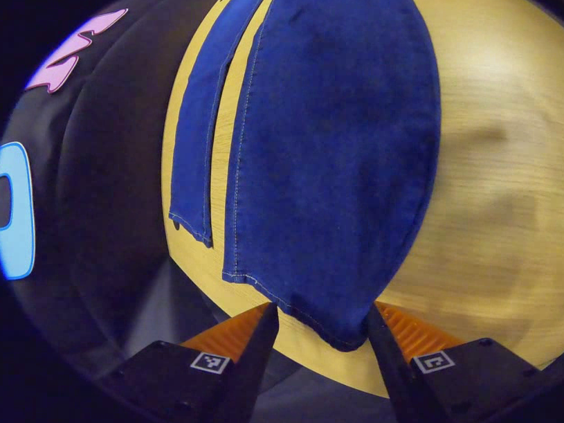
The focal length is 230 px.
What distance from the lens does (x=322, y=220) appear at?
14.9 centimetres

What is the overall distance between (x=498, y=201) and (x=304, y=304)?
0.163 meters

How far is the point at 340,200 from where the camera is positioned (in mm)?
135

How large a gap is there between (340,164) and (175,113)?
1.437 ft

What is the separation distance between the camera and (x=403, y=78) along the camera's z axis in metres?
0.090

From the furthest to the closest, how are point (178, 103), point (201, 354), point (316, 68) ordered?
point (178, 103)
point (316, 68)
point (201, 354)

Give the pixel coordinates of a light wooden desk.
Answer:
(524, 181)

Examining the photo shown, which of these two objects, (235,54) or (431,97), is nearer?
(431,97)

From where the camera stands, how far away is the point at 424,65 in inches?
3.05

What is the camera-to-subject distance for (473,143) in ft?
0.241

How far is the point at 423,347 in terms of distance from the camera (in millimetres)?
64

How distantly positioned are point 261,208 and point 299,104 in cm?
10.3

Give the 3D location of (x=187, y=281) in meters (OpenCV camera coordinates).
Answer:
(-0.258, 0.206, 0.524)

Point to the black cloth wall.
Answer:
(109,162)

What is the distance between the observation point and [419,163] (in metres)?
0.096

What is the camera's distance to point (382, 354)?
7.5 cm

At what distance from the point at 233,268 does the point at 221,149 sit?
0.513 feet

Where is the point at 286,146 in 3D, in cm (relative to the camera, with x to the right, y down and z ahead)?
(0.3, -5.7, 16.6)

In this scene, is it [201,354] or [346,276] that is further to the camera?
[346,276]
